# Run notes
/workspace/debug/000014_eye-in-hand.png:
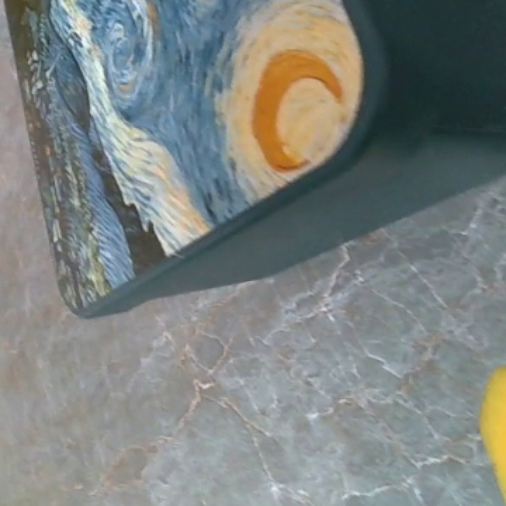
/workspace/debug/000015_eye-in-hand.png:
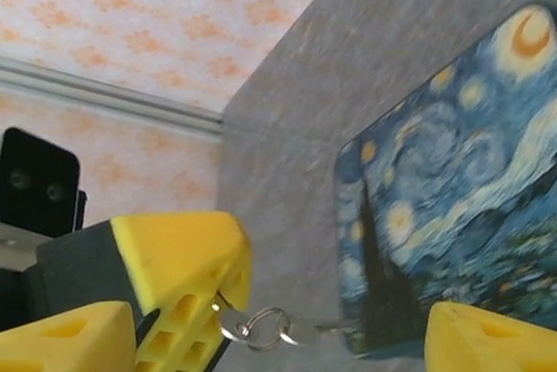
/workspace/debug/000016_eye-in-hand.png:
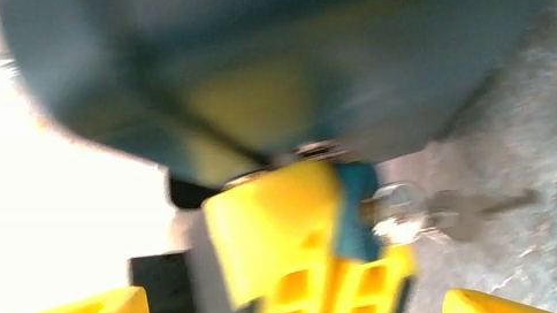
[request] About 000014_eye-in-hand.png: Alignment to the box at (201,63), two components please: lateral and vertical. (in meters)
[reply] The move is 0.001 m to the left and 0.046 m up.
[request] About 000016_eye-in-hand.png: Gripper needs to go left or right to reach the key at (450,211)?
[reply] Looks like right.
